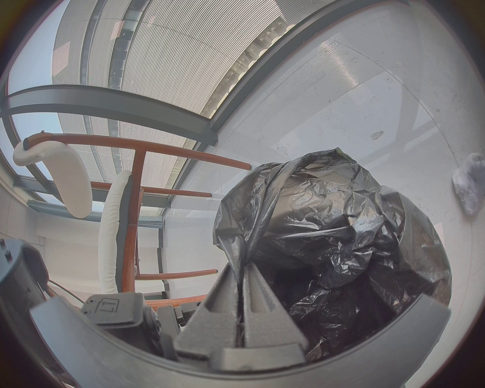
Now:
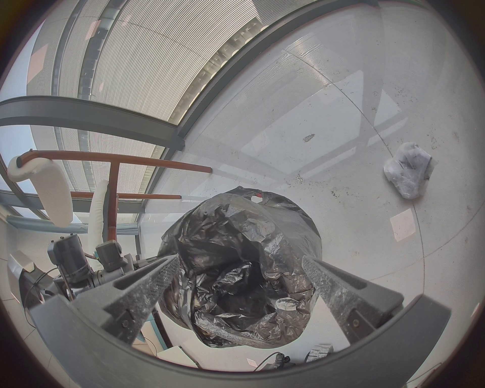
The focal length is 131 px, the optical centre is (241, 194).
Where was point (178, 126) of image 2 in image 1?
[211, 120]
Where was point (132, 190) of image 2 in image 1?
[159, 185]
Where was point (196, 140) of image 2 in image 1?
[232, 134]
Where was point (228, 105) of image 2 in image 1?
[271, 95]
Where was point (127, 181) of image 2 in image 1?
[154, 175]
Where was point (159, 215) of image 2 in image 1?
[186, 211]
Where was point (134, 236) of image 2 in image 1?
[157, 229]
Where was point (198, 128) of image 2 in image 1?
[234, 122]
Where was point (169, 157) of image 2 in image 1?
[201, 150]
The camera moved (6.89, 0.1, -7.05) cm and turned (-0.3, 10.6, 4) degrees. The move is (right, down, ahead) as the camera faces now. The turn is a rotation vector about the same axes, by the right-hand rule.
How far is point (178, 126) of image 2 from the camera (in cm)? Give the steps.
Same point in image 1: (211, 120)
Lens distortion: too large to triangulate
Depth ≈ 77.8 cm
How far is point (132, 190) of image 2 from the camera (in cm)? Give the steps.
Same point in image 1: (159, 185)
Lens distortion: too large to triangulate
Depth ≈ 120.1 cm
